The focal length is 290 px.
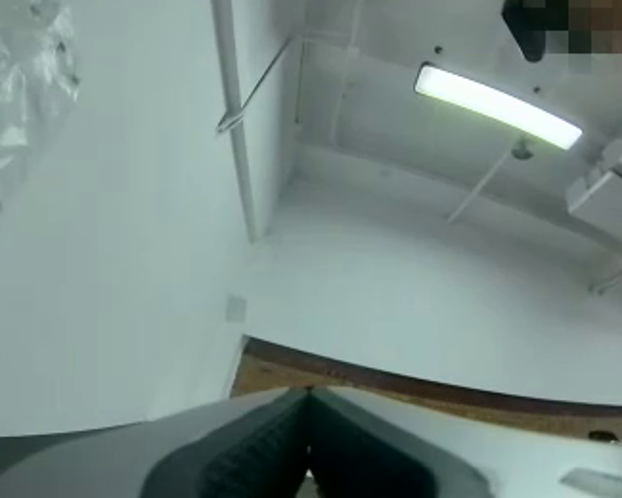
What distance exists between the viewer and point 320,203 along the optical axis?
2537mm

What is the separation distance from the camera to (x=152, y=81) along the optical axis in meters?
0.642

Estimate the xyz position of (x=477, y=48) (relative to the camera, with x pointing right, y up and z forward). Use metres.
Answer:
(1.102, 1.318, 1.545)

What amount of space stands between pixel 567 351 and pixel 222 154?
10.412 ft

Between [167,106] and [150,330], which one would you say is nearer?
[167,106]

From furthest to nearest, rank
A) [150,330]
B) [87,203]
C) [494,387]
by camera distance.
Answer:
[494,387] → [150,330] → [87,203]

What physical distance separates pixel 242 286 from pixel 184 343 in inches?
29.19

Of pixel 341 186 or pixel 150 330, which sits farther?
pixel 341 186

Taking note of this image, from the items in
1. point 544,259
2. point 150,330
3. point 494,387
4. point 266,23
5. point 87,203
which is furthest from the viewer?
point 544,259

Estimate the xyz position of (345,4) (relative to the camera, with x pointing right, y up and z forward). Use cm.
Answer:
(21.9, 149.8, 146.8)

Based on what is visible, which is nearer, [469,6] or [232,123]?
[232,123]

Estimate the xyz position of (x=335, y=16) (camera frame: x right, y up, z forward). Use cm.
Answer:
(16.4, 146.5, 153.8)

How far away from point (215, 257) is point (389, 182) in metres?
1.692

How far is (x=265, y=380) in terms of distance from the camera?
1958 millimetres

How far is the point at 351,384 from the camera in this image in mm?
1995

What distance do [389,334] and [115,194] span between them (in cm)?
193.6

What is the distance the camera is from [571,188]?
178.7cm

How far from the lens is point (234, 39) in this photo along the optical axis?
86.0cm

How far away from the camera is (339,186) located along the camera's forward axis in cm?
265.2

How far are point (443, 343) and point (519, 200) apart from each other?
152.5 centimetres

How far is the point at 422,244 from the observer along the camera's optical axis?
8.009 ft

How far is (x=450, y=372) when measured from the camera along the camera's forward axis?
1957 millimetres

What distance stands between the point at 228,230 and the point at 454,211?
2.023 m
